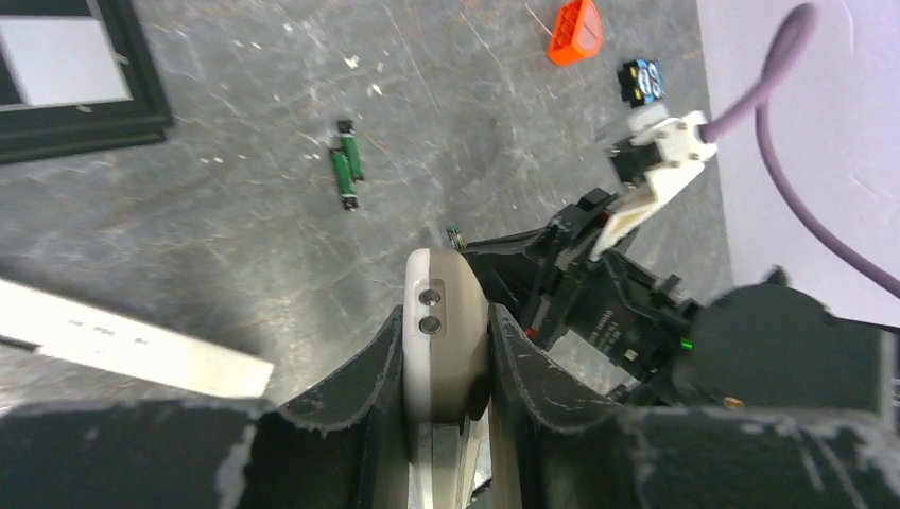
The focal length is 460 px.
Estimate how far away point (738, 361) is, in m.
0.170
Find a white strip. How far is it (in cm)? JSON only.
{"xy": [76, 333], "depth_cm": 20.3}
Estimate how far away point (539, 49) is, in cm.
45.0
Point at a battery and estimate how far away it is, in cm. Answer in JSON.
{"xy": [339, 158], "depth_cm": 30.7}
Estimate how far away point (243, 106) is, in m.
0.278
